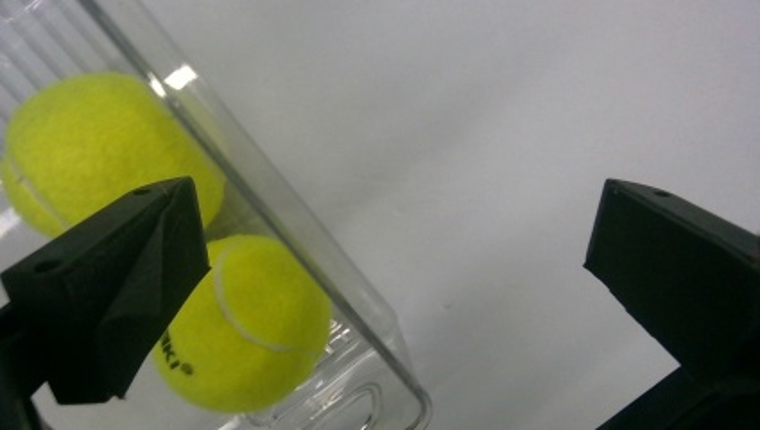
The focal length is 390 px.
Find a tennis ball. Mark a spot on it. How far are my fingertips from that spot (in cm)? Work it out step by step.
Where the fingertips would meet: pixel (397, 198), depth ≈ 10.8 cm
Tennis ball: pixel (239, 348), depth ≈ 13.0 cm
Forward = object depth − fingertip depth = 13.0 − 10.8 = 2.2 cm
Right of the fingertips ≈ -5.2 cm
Down from the fingertips ≈ 4.9 cm
Straight-line distance = √(forward² + right² + down²) = √(2.2² + (-5.2)² + 4.9²) = 7.5 cm
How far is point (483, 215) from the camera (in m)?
0.19
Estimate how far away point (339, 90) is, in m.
0.18
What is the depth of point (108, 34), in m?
0.17
